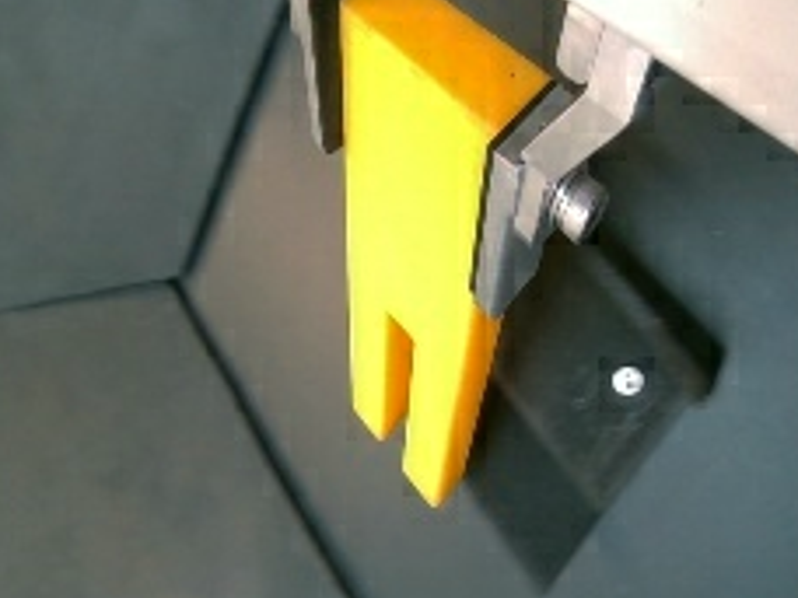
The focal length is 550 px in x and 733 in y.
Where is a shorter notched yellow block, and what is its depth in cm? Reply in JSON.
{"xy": [425, 89], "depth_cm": 12.5}
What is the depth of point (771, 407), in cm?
21.9
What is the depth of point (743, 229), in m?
0.221
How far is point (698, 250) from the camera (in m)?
0.230
